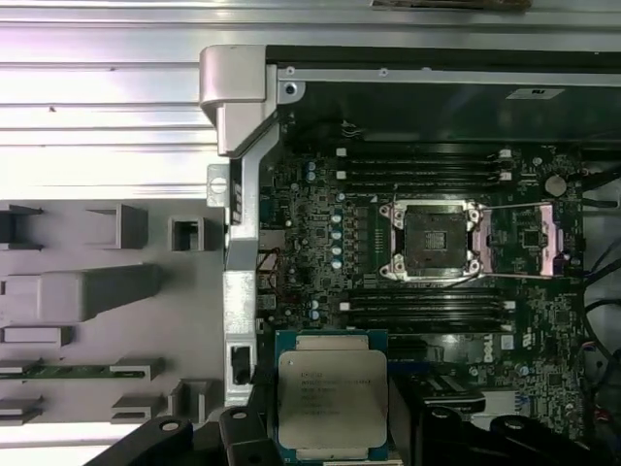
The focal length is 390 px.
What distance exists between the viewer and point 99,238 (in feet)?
1.17

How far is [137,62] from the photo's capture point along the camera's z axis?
1.211 ft

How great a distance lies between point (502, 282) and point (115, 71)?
42.0cm

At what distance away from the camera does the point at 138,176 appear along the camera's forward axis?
367mm

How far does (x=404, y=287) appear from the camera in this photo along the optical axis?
0.35 m

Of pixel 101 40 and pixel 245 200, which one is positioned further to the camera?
pixel 101 40

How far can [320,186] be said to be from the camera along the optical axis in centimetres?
35.5

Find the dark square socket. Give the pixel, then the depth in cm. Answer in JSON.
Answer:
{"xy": [436, 242], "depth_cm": 35.2}

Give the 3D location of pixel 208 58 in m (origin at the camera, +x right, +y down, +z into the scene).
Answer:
(-0.054, -0.096, 0.204)

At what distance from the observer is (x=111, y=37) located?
0.37 metres

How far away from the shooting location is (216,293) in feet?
1.19

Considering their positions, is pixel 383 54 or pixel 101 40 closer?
pixel 383 54

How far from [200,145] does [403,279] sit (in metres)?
0.23

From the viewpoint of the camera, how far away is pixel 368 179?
0.35m

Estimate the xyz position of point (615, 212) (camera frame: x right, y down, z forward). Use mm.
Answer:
(304, -26, 376)

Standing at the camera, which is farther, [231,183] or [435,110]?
[435,110]

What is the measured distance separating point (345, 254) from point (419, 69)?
0.18 m

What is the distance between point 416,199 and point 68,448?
401 millimetres
